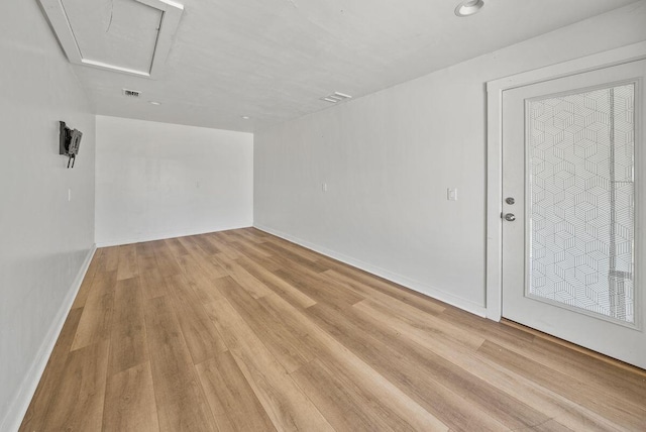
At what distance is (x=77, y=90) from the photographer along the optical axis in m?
2.78

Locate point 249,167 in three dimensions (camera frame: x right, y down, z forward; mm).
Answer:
(-1820, -1218, 6258)

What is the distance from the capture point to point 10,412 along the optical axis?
121 cm

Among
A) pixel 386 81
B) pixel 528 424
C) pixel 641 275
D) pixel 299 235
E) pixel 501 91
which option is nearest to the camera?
pixel 528 424

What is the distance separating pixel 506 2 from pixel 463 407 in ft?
8.12

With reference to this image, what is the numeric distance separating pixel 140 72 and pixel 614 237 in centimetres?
438

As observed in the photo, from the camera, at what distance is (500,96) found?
2.18 metres

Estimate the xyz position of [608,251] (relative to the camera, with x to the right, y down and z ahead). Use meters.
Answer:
(2.01, 0.25, 1.78)

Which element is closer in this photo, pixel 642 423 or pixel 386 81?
pixel 642 423

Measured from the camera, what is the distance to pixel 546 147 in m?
2.01

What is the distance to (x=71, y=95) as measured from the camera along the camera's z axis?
2.53m

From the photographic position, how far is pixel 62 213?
89.5 inches

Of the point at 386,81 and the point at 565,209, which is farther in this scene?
the point at 386,81

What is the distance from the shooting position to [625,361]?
5.65 feet

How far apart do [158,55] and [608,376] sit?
418 cm

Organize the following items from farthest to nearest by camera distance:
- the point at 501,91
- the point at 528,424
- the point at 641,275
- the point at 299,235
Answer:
the point at 299,235 → the point at 501,91 → the point at 641,275 → the point at 528,424

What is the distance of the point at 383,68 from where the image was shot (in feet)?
8.29

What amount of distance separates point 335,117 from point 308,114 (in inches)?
28.9

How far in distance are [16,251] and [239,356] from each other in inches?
54.4

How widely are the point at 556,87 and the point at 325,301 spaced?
8.73 ft

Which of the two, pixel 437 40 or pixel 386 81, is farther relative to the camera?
pixel 386 81

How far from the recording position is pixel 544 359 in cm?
178

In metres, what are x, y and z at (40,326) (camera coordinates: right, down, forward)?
(-1.88, 0.74, 1.67)
